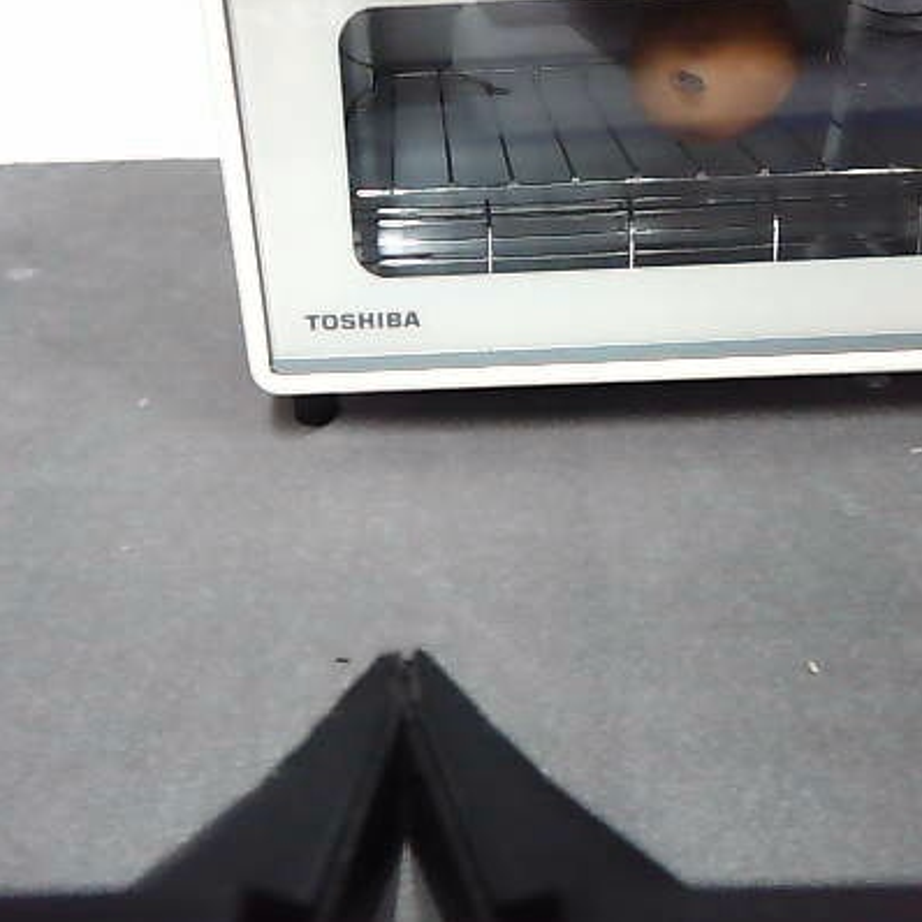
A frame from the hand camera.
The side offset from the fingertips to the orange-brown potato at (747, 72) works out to 10.8 cm right.
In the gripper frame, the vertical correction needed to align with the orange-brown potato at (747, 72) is 7.3 cm up.
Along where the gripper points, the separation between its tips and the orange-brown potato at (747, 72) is 25.2 cm.
